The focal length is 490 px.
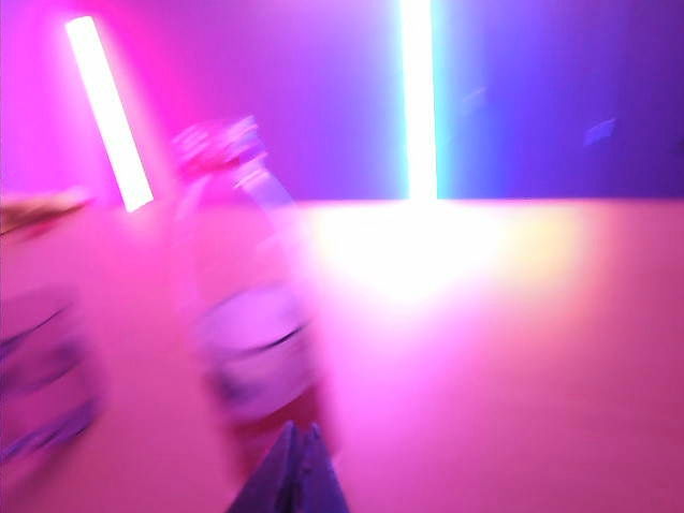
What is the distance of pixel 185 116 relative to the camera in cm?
222.8

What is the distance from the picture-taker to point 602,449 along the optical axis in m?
0.304

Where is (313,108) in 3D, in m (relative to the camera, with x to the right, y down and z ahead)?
(-0.117, -0.595, 1.970)

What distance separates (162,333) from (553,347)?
38.3 centimetres

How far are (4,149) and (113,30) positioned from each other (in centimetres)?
69.0

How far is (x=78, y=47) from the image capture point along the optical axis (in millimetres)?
2197

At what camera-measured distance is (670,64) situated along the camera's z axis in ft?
4.724

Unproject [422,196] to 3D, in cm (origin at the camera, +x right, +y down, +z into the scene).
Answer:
(32.7, -24.2, 197.7)

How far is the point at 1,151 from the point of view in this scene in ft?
6.606

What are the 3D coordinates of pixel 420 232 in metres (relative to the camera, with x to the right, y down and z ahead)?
(0.105, -0.032, 0.648)

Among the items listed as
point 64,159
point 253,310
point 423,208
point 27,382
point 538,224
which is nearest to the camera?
point 253,310

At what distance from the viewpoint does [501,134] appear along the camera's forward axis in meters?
1.740

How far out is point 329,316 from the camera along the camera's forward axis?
49.6cm

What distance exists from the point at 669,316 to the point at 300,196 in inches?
73.89

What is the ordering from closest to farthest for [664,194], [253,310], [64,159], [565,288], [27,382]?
1. [253,310]
2. [27,382]
3. [565,288]
4. [664,194]
5. [64,159]

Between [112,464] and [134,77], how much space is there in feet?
7.386

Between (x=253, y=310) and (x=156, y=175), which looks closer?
(x=253, y=310)

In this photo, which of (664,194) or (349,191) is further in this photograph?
(349,191)

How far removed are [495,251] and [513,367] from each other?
206mm

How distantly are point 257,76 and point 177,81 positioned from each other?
40.9 cm

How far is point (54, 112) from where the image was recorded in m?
2.170

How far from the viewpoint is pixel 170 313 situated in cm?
55.6

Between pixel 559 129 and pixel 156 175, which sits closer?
pixel 559 129
